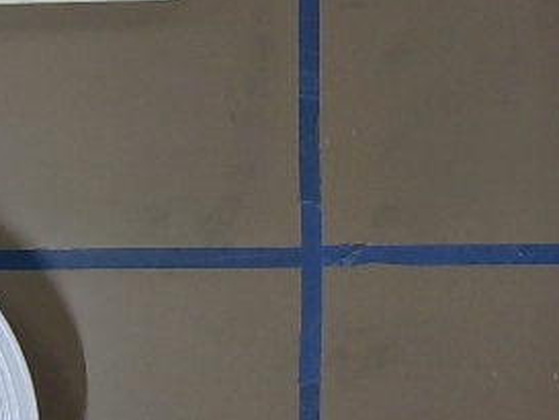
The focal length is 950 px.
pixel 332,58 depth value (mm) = 448
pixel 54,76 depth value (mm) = 443
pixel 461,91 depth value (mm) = 453
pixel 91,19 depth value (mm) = 439
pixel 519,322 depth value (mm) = 469
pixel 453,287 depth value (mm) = 466
